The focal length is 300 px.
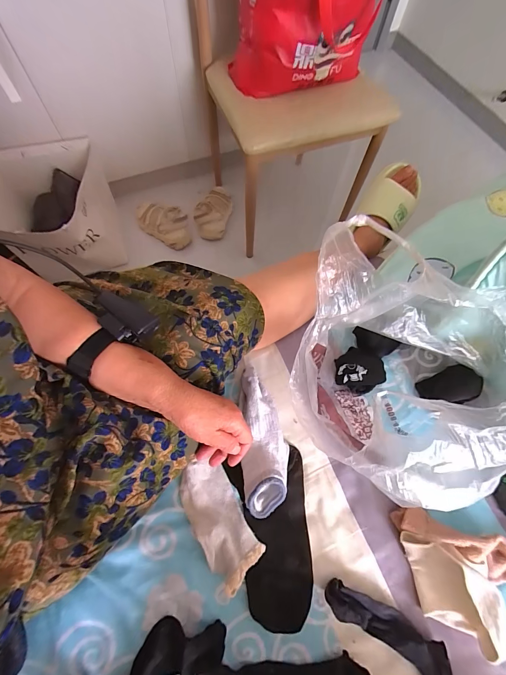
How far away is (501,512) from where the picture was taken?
41.4cm

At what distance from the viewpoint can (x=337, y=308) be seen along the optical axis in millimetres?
371

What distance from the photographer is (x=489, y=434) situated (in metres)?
0.31

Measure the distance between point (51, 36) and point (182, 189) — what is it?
0.64 meters

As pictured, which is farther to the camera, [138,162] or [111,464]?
[138,162]

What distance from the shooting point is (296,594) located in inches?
13.96

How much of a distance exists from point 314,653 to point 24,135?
131.2 cm

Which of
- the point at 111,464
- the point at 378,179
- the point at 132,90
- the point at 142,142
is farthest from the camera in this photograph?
the point at 142,142

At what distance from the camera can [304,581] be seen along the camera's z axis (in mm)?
362

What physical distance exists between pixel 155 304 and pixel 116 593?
35.0 centimetres

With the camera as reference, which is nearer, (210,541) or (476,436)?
(476,436)

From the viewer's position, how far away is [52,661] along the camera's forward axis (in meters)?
0.33

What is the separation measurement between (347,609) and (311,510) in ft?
0.34

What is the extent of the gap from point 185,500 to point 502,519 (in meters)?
0.43

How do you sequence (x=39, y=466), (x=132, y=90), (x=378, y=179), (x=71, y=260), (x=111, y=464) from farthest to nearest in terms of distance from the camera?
(x=132, y=90), (x=71, y=260), (x=378, y=179), (x=111, y=464), (x=39, y=466)

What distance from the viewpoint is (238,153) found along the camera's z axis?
115.9cm

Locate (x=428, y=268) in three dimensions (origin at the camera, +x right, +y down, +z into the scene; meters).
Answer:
(0.201, -0.079, 0.346)

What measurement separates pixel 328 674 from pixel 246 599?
0.365 ft

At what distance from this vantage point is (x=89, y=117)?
4.034 ft

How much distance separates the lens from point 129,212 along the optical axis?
112.5cm

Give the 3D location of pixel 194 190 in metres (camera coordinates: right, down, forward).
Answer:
(-0.250, -0.624, 1.285)

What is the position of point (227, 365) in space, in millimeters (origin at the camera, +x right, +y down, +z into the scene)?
(-35, 38, 417)

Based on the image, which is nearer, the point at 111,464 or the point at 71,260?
the point at 111,464
